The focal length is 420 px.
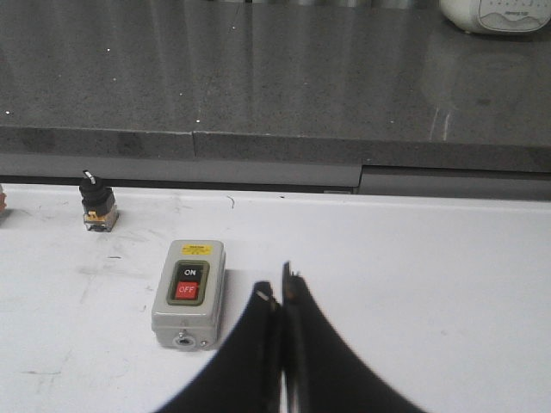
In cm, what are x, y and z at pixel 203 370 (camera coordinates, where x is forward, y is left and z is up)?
(7.2, 1.2, -2.9)

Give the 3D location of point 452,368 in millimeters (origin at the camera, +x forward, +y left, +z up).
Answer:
(395, -166, -159)

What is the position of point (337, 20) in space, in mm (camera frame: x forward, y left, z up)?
(938, -143, 388)

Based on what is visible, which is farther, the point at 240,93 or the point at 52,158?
the point at 240,93

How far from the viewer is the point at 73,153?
0.556 metres

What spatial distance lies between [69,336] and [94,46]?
549 mm

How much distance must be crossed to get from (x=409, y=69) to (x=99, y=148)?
50.8 cm

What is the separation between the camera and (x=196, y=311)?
376mm

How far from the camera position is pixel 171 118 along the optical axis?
563mm

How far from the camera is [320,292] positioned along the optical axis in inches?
18.10

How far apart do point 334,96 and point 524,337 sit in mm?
388

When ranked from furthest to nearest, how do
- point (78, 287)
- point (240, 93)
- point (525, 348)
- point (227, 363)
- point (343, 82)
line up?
point (343, 82), point (240, 93), point (78, 287), point (525, 348), point (227, 363)

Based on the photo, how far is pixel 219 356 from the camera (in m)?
0.076

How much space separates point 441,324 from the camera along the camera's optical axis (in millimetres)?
432

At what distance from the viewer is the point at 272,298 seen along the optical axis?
0.097 metres

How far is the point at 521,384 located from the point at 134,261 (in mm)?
407

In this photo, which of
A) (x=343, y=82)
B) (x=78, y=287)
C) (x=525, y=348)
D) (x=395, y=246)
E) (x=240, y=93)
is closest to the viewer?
(x=525, y=348)

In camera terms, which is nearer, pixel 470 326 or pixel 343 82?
pixel 470 326

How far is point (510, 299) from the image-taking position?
460 millimetres

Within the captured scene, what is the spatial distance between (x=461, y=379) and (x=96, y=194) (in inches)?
16.79

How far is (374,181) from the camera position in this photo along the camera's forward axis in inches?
23.36

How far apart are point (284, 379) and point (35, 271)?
454 mm
